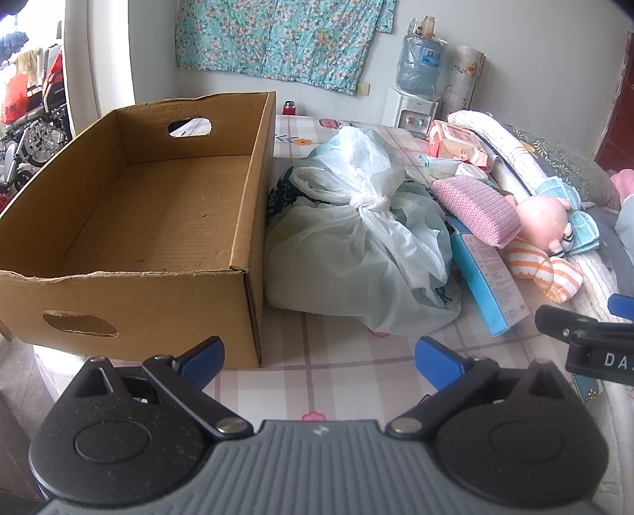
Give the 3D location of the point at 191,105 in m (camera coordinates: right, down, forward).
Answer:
(-0.202, -0.271, 0.395)

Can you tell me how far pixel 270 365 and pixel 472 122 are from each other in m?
0.75

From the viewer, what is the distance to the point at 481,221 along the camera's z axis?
0.890 ft

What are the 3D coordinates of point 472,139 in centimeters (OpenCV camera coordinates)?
(32.5, -28.8, 52.9)

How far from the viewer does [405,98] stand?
156.7 cm

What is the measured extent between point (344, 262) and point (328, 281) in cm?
2.0

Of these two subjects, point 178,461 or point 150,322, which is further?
point 150,322

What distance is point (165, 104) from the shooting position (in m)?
0.38

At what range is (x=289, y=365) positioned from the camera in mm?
240

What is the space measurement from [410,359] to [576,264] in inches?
13.09

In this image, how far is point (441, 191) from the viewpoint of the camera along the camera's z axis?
298mm

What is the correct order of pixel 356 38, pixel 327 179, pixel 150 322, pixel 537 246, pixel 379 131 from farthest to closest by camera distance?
pixel 356 38, pixel 379 131, pixel 537 246, pixel 327 179, pixel 150 322

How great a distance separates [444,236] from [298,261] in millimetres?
144

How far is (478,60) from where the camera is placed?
132.7 centimetres

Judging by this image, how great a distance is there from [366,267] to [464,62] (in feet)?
6.45

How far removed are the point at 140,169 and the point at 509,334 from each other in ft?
1.95

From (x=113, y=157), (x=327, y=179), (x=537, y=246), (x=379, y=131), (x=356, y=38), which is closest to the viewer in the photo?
(x=327, y=179)

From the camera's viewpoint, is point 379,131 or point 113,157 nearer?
point 113,157

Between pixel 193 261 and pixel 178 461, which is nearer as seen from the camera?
pixel 178 461

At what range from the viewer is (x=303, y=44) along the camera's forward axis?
59.37 inches

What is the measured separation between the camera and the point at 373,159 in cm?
26.6

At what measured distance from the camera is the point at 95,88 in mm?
1010

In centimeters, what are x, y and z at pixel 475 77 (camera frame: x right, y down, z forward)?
(101.2, -127.8, 142.7)
